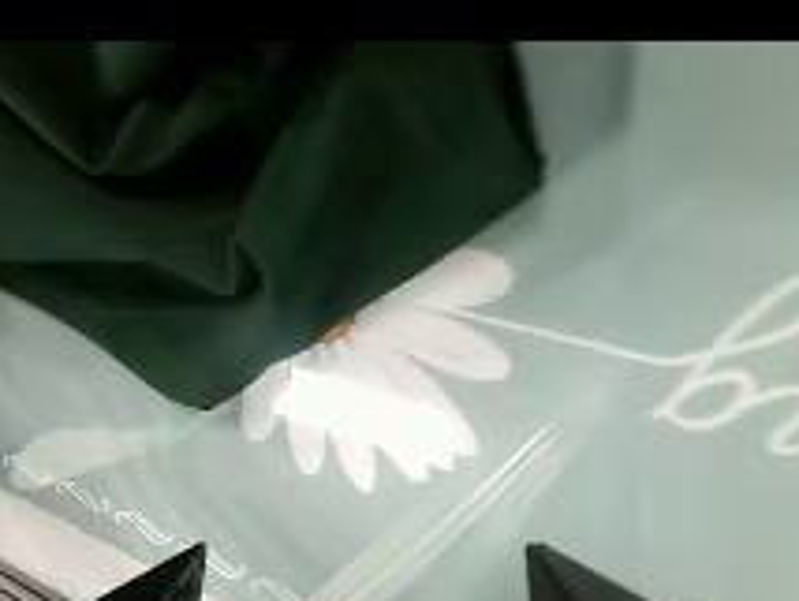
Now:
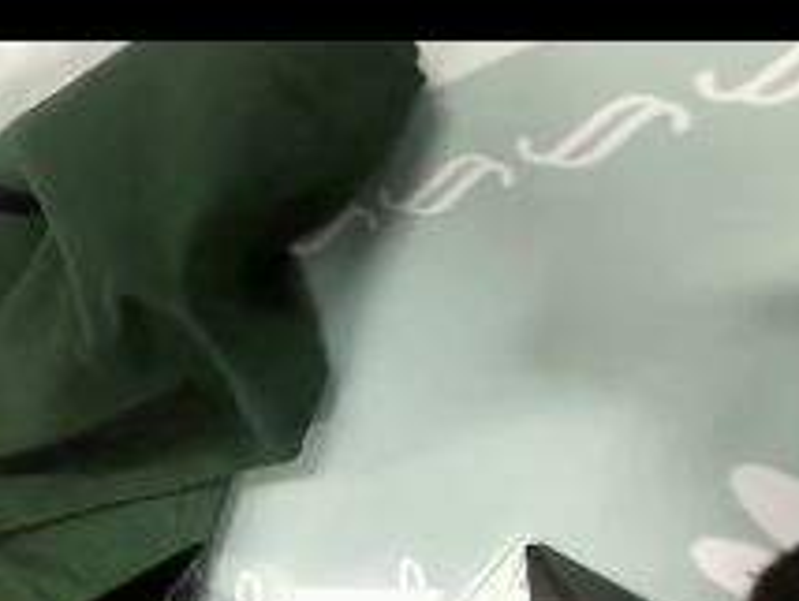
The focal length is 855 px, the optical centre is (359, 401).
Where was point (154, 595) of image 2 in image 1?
on the gripper
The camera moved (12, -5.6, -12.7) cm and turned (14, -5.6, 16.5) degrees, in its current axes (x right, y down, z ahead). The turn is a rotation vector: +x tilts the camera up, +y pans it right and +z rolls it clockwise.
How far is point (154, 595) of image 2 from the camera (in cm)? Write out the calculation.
Match in image 1: it moves with the camera, so can't triangulate
Depth by eye ≈ 16.2 cm
